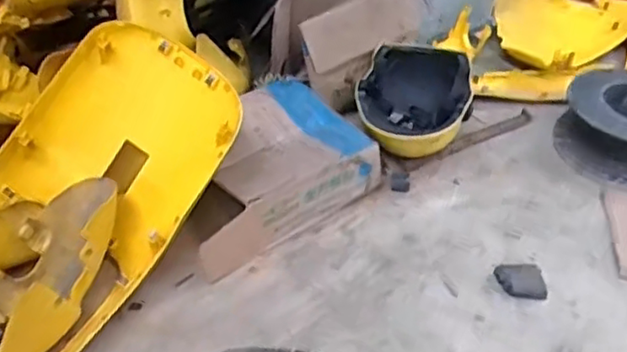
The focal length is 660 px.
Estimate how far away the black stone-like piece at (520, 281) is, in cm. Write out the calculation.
Endpoints: (497, 281), (544, 281)
True size ≈ 7.4 cm
Size in pixels = 544 - 497 = 47 px
Distance = focal length × true size / size in pixels = 660 × 7.4 / 47 = 103.9 cm
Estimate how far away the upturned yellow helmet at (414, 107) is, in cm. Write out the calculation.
Endpoints: (354, 99), (472, 99)
True size ≈ 22.6 cm
Size in pixels = 472 - 354 = 118 px
Distance = focal length × true size / size in pixels = 660 × 22.6 / 118 = 126.4 cm
